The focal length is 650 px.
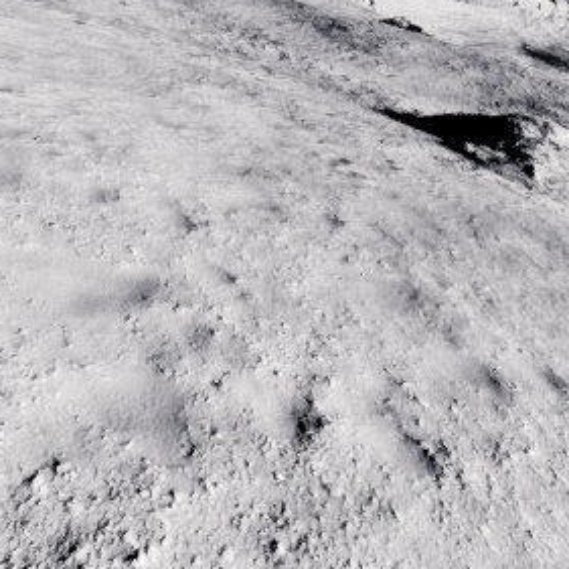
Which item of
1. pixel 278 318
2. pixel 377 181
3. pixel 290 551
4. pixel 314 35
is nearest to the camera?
pixel 290 551

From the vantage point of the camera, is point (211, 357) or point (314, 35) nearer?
point (211, 357)

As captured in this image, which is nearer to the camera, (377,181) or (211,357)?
(211,357)

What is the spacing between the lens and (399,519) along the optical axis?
4.78 metres

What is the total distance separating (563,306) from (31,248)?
8811 millimetres

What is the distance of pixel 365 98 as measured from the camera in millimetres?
37052

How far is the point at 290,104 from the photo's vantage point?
22404mm

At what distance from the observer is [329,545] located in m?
4.26

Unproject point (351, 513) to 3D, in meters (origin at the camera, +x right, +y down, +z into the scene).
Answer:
(0.43, 1.56, 4.62)

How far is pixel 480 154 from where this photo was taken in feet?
87.2

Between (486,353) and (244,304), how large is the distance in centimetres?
323

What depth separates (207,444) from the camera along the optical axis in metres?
4.60

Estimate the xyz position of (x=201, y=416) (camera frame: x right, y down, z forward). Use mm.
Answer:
(-638, 970, 4850)

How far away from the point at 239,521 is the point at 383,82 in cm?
4707

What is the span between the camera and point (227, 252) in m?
7.83

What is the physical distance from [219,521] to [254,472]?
1.87ft

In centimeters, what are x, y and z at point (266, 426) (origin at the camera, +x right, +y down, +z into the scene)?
(-16, 108, 508)

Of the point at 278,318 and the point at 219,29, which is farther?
the point at 219,29

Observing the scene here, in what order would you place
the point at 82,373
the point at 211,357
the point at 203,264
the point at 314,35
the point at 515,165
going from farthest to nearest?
the point at 314,35
the point at 515,165
the point at 203,264
the point at 211,357
the point at 82,373

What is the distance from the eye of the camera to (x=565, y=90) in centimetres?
6531

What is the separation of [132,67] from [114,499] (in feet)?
49.7

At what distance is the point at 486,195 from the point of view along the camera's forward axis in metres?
19.0

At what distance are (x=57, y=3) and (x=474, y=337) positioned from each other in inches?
1022
